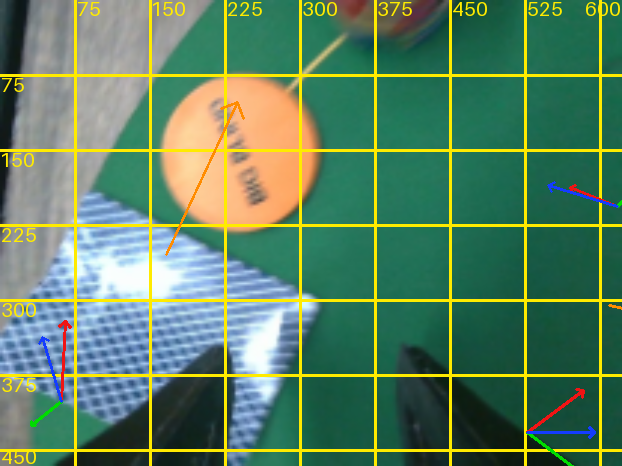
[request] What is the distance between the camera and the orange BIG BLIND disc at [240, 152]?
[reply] 118mm.
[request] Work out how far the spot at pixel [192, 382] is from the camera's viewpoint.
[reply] 73mm.
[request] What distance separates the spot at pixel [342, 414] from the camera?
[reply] 127mm.
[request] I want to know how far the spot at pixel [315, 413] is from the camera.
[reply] 128mm.
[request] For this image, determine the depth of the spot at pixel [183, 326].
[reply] 121mm.
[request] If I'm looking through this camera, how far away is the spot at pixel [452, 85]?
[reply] 119mm.
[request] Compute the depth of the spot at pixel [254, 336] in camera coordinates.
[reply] 122mm.
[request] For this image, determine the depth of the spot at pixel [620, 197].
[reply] 120mm.
